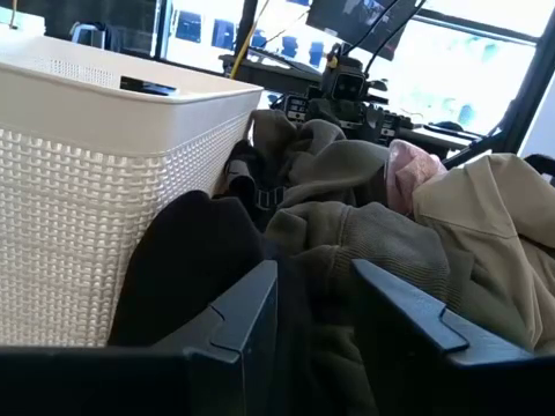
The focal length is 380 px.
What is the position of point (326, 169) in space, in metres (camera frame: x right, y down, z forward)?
(0.042, -0.033, 0.325)

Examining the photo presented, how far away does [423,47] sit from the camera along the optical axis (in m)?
3.303

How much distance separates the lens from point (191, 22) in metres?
3.132

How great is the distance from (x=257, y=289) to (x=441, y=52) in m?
3.806

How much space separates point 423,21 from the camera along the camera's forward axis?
324.7 cm

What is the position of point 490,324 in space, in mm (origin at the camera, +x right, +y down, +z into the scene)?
(111, 61, 195)

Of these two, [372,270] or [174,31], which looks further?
[174,31]

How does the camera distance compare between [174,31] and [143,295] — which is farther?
[174,31]

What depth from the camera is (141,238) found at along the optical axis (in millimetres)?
171

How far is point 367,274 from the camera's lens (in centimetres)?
9.0

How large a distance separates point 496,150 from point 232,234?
2.543 feet

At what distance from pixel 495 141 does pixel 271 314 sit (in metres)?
0.838

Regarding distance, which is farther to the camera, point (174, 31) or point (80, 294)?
point (174, 31)

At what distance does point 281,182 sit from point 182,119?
0.700 feet

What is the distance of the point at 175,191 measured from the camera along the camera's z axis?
19.9 cm

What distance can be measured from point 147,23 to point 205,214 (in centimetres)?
343.1

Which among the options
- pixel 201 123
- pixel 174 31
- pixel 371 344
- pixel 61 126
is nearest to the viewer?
pixel 371 344

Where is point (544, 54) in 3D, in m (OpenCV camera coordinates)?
(0.483, -0.278, 0.686)

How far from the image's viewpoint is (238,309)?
7.2 cm

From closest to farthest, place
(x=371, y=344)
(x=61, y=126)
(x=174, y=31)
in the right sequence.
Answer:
(x=371, y=344), (x=61, y=126), (x=174, y=31)

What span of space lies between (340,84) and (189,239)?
0.486m

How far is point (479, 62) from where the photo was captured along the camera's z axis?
3.357 m

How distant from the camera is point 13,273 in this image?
0.175 m
